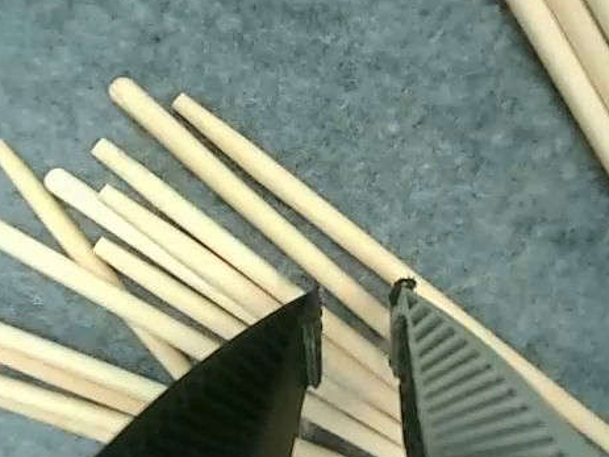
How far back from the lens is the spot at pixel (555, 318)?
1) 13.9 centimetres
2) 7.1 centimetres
1
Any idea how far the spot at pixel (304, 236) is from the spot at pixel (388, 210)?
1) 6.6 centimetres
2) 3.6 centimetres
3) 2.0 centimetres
3
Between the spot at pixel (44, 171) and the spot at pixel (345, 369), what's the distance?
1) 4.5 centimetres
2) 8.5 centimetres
2
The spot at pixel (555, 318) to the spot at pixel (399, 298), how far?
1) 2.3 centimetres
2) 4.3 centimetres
2
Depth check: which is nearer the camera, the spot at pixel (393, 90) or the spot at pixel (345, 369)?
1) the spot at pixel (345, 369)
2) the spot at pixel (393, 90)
2
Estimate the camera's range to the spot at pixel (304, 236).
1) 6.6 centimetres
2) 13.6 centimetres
2
